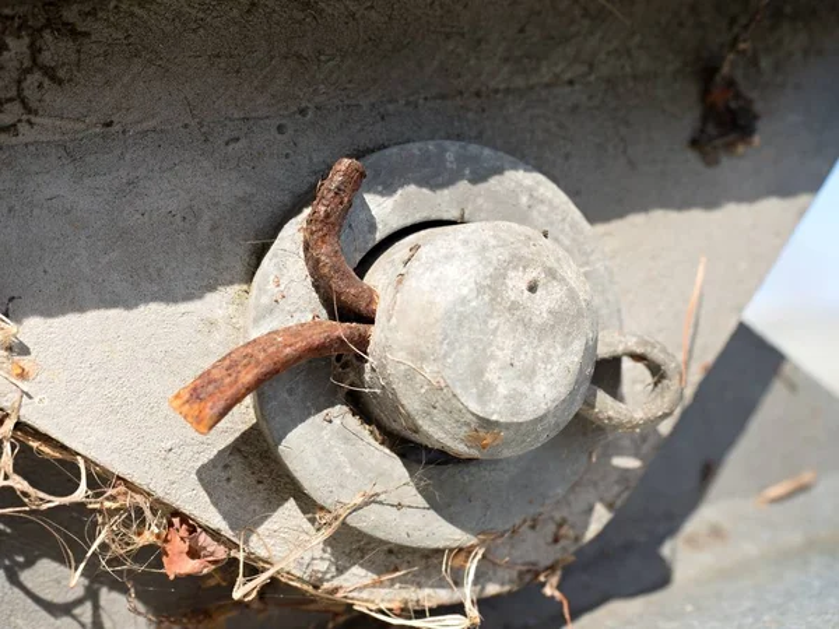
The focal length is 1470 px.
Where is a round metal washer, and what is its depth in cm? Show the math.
Position in the image: (344, 435)
Edges: (395, 541), (448, 141)
Span in pixels = sqrt((448 - 395)**2 + (541 - 141)**2) = 403 px
Actual span ~ 5.5 cm
Distance = focal length * actual span / span in pixels = 1470 * 5.5 / 403 = 20.1 cm
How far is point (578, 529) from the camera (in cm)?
22.3
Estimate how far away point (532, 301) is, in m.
0.180
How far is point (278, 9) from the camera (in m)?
0.195
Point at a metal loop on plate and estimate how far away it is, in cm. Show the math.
Position in the image: (659, 373)
Edges: (614, 429), (655, 341)
Span in pixels = sqrt((655 - 614)**2 + (429 - 341)**2) = 97 px
Actual span ~ 1.3 cm
Distance = focal length * actual span / span in pixels = 1470 * 1.3 / 97 = 19.7 cm
